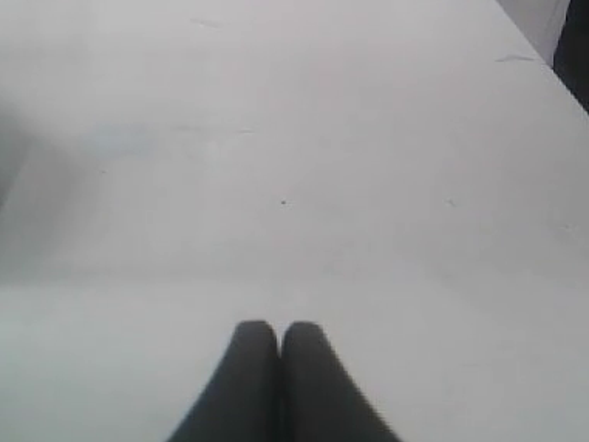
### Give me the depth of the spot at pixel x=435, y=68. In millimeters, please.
around 607 mm

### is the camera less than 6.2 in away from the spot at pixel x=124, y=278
no

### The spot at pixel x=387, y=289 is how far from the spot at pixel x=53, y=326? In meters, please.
around 0.159 m

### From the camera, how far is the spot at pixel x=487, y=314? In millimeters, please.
around 374 mm

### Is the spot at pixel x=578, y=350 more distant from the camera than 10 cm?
yes

